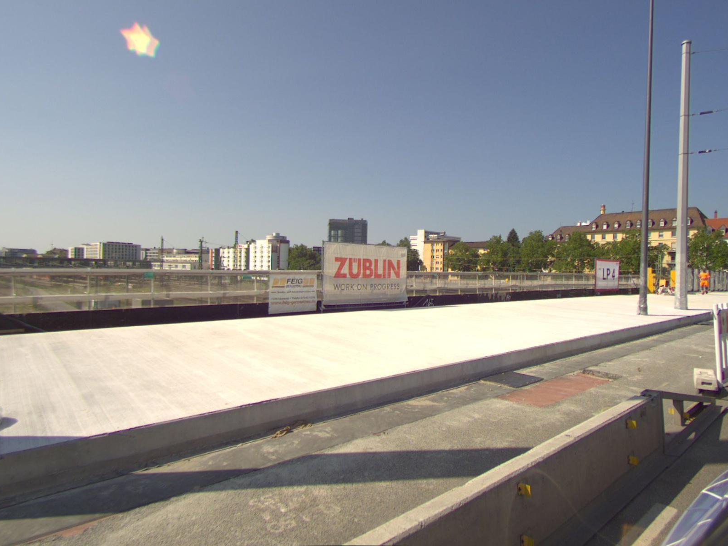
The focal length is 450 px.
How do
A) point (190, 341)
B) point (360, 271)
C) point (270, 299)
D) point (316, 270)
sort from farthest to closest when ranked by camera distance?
point (360, 271) > point (316, 270) > point (270, 299) > point (190, 341)

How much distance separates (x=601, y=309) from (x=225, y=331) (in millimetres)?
12296

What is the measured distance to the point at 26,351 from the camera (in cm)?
626

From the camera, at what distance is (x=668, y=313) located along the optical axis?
14642 mm

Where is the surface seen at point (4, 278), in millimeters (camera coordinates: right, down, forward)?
(-6374, 91, 7865)

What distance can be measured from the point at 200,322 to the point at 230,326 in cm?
80

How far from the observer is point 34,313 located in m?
8.13

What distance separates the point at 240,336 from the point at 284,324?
1.65 m

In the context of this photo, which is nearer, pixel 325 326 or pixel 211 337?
pixel 211 337

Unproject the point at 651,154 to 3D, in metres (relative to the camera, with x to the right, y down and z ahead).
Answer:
(8.97, -3.58, 14.27)

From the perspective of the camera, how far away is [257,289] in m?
11.2

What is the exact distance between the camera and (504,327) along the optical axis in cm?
1010

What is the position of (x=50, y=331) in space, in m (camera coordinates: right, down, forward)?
(-5.83, 1.06, 8.28)

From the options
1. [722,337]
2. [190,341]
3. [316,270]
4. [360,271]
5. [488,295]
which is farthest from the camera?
[488,295]

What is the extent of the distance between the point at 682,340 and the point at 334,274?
27.4 feet

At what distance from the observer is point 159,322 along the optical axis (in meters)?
9.59

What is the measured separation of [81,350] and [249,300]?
4818 millimetres

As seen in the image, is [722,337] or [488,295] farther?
[488,295]

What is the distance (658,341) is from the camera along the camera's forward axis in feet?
34.5

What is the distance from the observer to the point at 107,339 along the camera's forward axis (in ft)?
23.5

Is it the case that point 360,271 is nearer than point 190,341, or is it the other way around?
point 190,341

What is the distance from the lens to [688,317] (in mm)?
14214

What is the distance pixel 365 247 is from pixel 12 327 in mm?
8524
